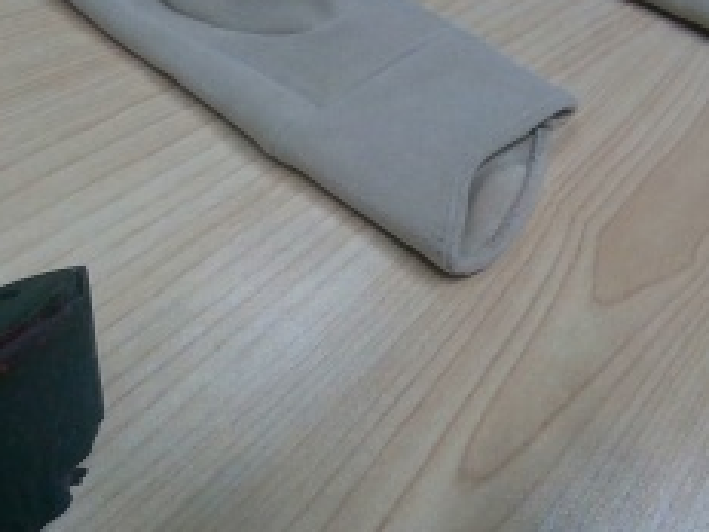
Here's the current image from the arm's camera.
> In this picture, how far from the camera is the spot at [652, 133]?
20.7 cm
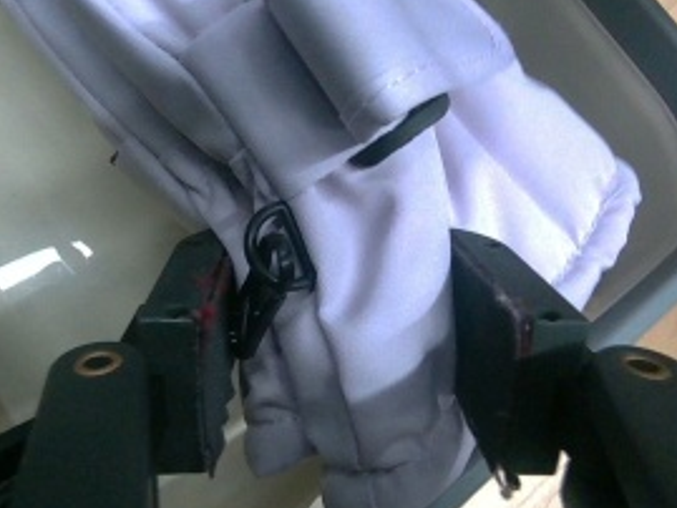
> In this picture, how far from the camera is the spot at [668, 28]?
14.4 cm
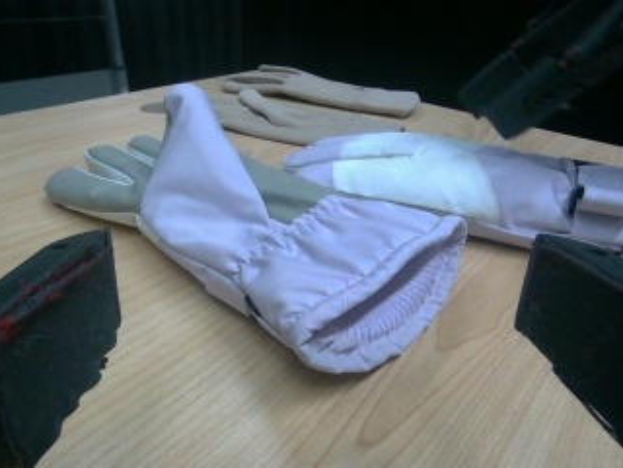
> In this picture, how far from the camera is the spot at [287, 443]?
13.9 cm
